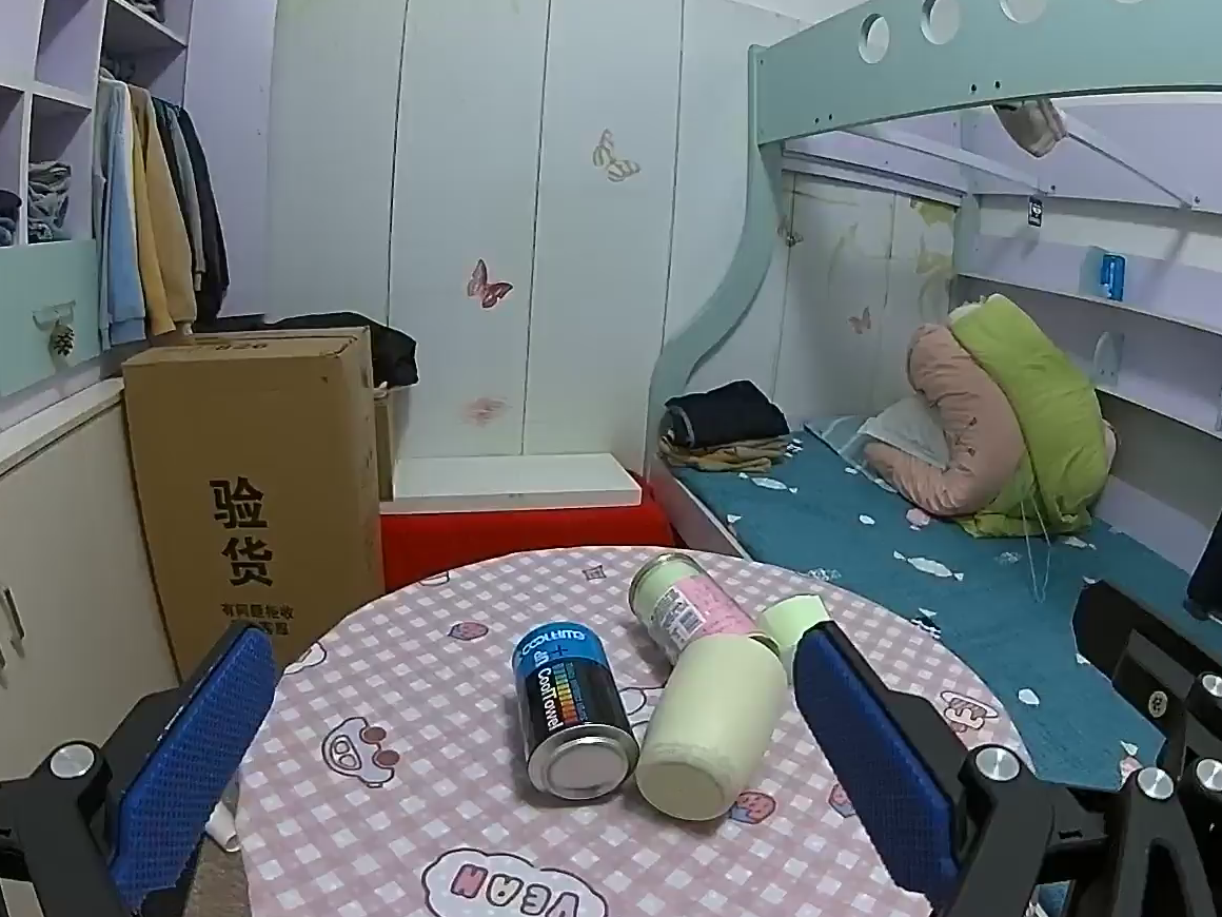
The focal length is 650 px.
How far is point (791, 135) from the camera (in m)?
1.537
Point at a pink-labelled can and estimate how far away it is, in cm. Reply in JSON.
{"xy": [684, 604], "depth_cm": 47.2}
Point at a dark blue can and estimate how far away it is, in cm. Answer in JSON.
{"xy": [570, 709], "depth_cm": 35.7}
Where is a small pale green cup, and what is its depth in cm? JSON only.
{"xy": [791, 617], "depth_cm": 46.6}
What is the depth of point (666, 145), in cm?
175.0
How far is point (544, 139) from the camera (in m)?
1.704
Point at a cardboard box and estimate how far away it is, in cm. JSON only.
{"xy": [257, 488], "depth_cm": 113.6}
